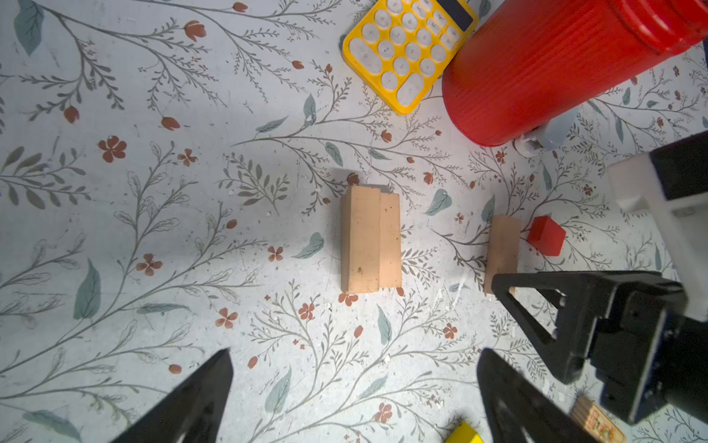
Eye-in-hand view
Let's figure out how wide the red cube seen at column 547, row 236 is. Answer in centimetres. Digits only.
3.6
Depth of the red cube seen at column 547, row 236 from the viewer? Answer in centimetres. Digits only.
26.4
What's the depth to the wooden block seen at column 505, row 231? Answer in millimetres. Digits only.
248
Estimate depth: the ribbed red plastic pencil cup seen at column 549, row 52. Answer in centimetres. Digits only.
17.0
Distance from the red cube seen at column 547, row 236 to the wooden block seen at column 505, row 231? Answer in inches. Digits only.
2.2
